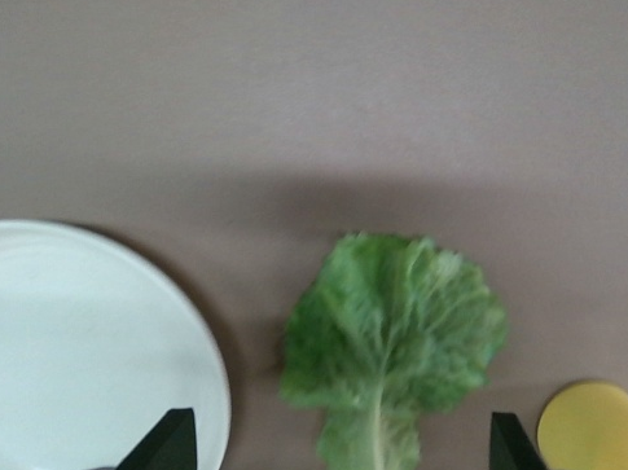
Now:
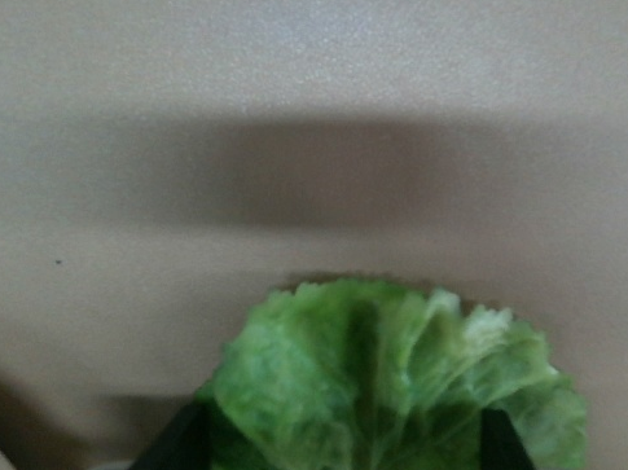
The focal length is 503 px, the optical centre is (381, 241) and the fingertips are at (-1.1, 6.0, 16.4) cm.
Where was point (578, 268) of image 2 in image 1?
[495, 236]
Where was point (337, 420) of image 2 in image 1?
[371, 306]
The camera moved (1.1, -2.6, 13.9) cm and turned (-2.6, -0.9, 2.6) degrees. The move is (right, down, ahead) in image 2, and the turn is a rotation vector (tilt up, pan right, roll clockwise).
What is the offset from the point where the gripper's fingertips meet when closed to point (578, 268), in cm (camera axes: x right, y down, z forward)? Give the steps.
Same point in image 1: (495, 236)
Lens distortion: small
With the camera's turn undone = (495, 236) rotated by (2.6, 0.9, -2.6) degrees = (503, 208)
Disparity in x = 503 - 578 = -75 px
Pixels from centre = 503 - 381 = 122 px
Depth = (focal length * move right - pixels from centre * move ahead) / disparity = (503 * 1.1 - 122 * 13.9) / (-75) = (553.3 - 1695.8) / (-75) = -1142.5 / (-75) = 15.2 cm
Right of the camera = (x - centre x) * depth / focal length = (578 - 381) * 15.2 / 503 = 6.0 cm
Down from the camera = (y - centre y) * depth / focal length = (268 - 241) * 15.2 / 503 = 0.8 cm
From the fingertips = (right, down, depth) - fingertips = (6.0, 0.8, 15.2) - (-1.1, 6.0, 16.4) = (7.1, -5.2, -1.2) cm
Is that point where the fingertips would close? no
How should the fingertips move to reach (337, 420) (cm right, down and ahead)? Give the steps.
Same point in image 1: (371, 306)
Lens distortion: small
With the camera's turn undone = (371, 306) rotated by (2.6, 0.9, -2.6) degrees = (381, 283)
Disparity in y = 283 - 420 = -137 px
Pixels from centre = 283 - 241 = 42 px
Depth = (focal length * move down - pixels from centre * move ahead) / disparity = (503 * (-2.6) - 42 * 13.9) / (-137) = (-1307.8 - 583.8) / (-137) = -1891.6 / (-137) = 13.8 cm
Right of the camera = (x - centre x) * depth / focal length = (337 - 381) * 13.8 / 503 = -1.2 cm
Down from the camera = (y - centre y) * depth / focal length = (420 - 241) * 13.8 / 503 = 4.9 cm
From the fingertips = (right, down, depth) - fingertips = (-1.2, 4.9, 13.8) - (-1.1, 6.0, 16.4) = (-0.1, -1.1, -2.6) cm
Is that point where the fingertips would close? maybe
